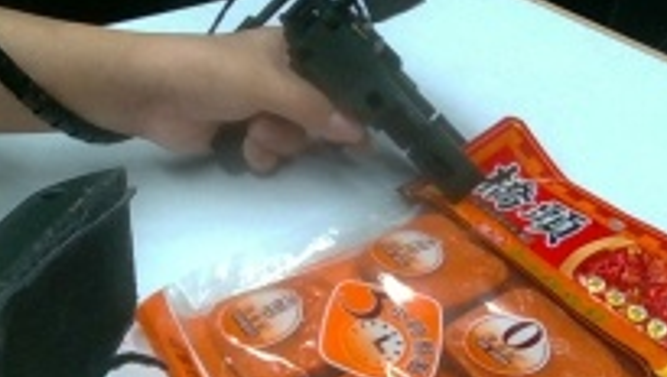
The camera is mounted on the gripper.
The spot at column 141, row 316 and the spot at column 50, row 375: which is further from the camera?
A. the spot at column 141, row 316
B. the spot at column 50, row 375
A
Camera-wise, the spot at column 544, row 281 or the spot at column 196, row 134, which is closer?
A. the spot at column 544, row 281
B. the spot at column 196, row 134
A
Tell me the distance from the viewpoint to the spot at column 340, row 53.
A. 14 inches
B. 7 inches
A
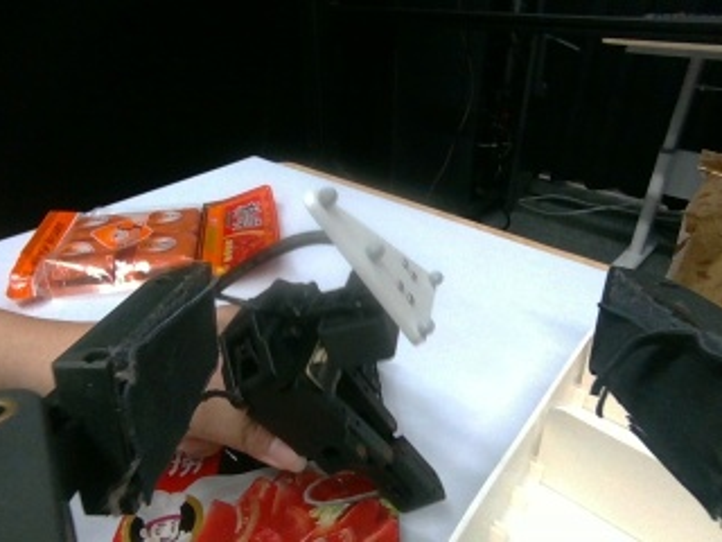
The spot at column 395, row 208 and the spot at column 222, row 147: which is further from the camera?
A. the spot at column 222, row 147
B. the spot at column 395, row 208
A
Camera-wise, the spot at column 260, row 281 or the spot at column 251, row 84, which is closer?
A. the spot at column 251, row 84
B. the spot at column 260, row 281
B
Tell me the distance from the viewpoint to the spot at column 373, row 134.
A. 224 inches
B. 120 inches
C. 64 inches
C
